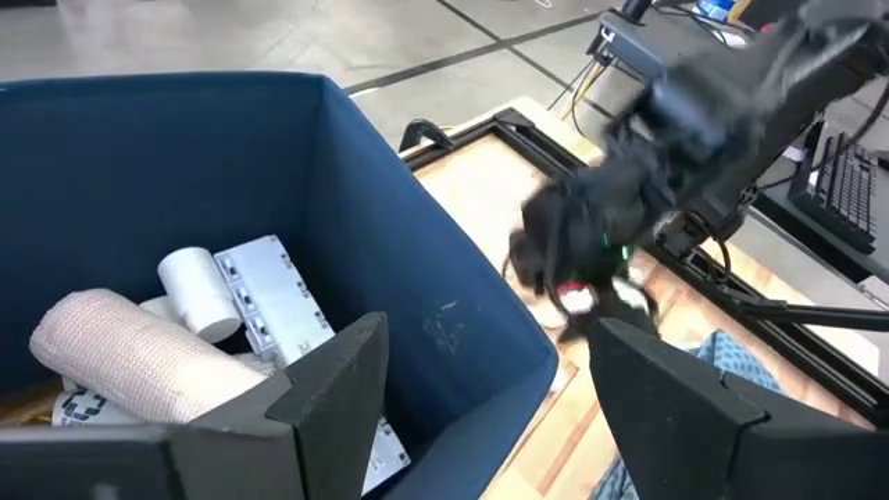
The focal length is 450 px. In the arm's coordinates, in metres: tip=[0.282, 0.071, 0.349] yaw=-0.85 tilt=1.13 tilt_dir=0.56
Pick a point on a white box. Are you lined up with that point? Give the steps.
White box: at (278, 300)
Where the gripper would land if it went straight down: below the image
Offset right in the image ≈ -0.077 m
Offset up in the image ≈ 0.157 m
Image right, in the arm's axes = (cos(yaw), sin(yaw)) = (cos(-0.85), sin(-0.85)) = (0.660, -0.751)
Image up, in the arm's axes = (-sin(yaw), cos(yaw)) = (0.751, 0.660)
Move = offset right × image right + offset up × image up = -0.077 × (0.660, -0.751) + 0.157 × (0.751, 0.660) = (0.067, 0.161) m
New position = tip + move = (0.282, 0.071) + (0.067, 0.161) = (0.349, 0.232) m
Distance to move = √(0.067² + 0.161²) = 0.174 m
Lined up (within 0.02 m)? 0.174 ≥ 0.02, so no
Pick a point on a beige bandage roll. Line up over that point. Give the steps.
Beige bandage roll: at (132, 363)
Where the gripper would land if it went straight down: below the image
Offset right in the image ≈ -0.155 m
Offset up in the image ≈ 0.088 m
Image right, in the arm's axes = (cos(yaw), sin(yaw)) = (cos(-0.85), sin(-0.85)) = (0.660, -0.751)
Image up, in the arm's axes = (-sin(yaw), cos(yaw)) = (0.751, 0.660)
Move = offset right × image right + offset up × image up = -0.155 × (0.660, -0.751) + 0.088 × (0.751, 0.660) = (-0.036, 0.174) m
New position = tip + move = (0.282, 0.071) + (-0.036, 0.174) = (0.246, 0.245) m
Distance to move = √((-0.036)² + 0.174²) = 0.178 m
Lined up to begin with (within 0.02 m)? 0.178 ≥ 0.02, so no
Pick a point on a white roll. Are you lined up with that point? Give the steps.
White roll: at (202, 290)
Where the gripper would land if it went straight down: below the image
Offset right in the image ≈ -0.136 m
Offset up in the image ≈ 0.156 m
Image right, in the arm's axes = (cos(yaw), sin(yaw)) = (cos(-0.85), sin(-0.85)) = (0.660, -0.751)
Image up, in the arm's axes = (-sin(yaw), cos(yaw)) = (0.751, 0.660)
Move = offset right × image right + offset up × image up = -0.136 × (0.660, -0.751) + 0.156 × (0.751, 0.660) = (0.027, 0.205) m
New position = tip + move = (0.282, 0.071) + (0.027, 0.205) = (0.309, 0.276) m
Distance to move = √(0.027² + 0.205²) = 0.207 m
Lined up (within 0.02 m)? 0.207 ≥ 0.02, so no
